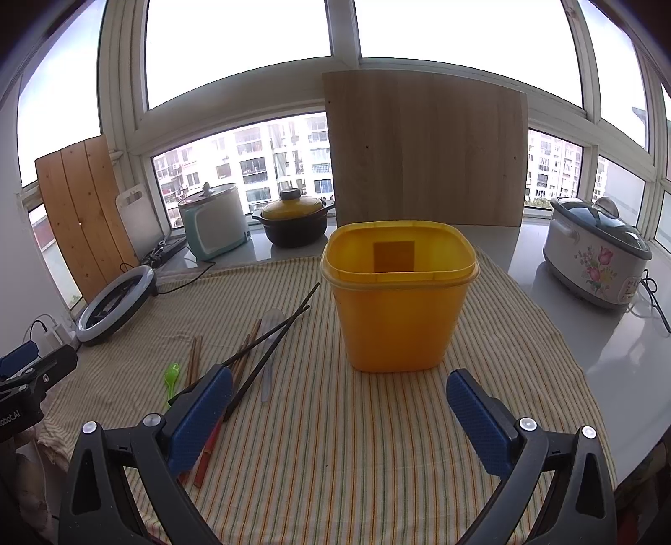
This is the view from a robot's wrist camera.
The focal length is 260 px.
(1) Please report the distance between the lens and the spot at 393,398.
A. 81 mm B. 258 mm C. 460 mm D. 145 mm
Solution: B. 258 mm
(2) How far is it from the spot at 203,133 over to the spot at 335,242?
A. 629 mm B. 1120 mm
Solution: A. 629 mm
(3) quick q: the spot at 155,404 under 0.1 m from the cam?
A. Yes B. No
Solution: B. No
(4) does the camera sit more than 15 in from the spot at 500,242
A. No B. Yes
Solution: B. Yes
